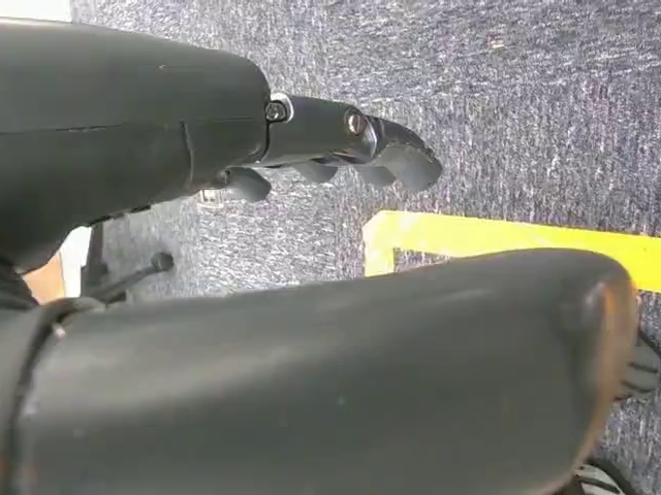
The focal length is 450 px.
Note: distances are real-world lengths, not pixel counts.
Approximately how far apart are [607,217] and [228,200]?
2.081 ft

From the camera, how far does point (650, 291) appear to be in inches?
18.28

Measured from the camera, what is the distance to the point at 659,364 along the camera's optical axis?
46.2 centimetres

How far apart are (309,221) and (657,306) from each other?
0.466 meters

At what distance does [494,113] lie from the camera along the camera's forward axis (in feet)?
1.770

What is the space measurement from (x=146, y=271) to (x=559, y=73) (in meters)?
0.930

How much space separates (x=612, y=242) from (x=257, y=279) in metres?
0.564

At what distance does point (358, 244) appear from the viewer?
2.251 ft

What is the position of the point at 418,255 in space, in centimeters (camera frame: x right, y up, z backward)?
(11.8, -1.1, -62.2)

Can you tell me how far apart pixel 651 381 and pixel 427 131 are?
366 mm

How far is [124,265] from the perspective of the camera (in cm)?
121.3

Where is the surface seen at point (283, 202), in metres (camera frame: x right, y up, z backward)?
(-0.084, 0.078, -0.782)

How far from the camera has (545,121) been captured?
1.659ft

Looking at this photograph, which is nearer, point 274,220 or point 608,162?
point 608,162

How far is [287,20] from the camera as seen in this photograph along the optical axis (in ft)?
2.403

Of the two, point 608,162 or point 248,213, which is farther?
point 248,213

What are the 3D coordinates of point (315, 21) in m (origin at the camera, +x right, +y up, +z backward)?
(-0.024, 0.352, -0.697)

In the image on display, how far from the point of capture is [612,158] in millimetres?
471

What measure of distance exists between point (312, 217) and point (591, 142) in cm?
40.0

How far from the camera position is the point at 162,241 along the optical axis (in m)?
1.060

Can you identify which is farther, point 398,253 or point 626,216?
point 398,253
